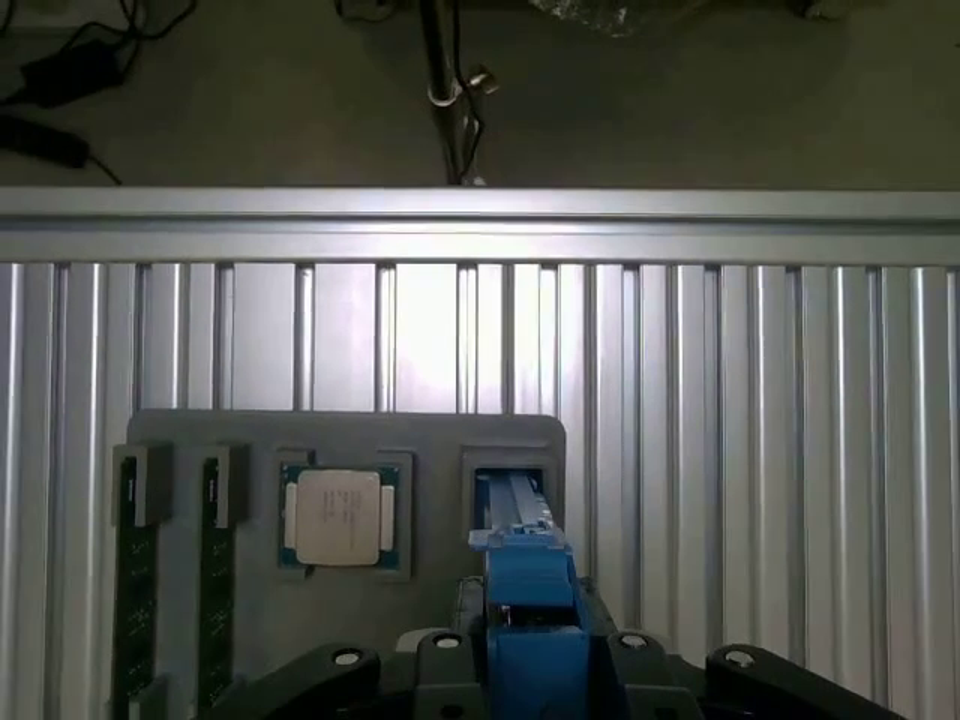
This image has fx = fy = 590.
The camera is 28.4 cm above the work surface.
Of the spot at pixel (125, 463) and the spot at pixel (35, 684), the spot at pixel (35, 684) is lower.
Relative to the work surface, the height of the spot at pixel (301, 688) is 19.7 cm.
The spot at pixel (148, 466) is 2.5 cm above the work surface.
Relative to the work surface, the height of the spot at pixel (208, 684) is 2.4 cm.
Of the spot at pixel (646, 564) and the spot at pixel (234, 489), the spot at pixel (234, 489) is higher.
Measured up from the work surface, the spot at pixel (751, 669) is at 19.0 cm.
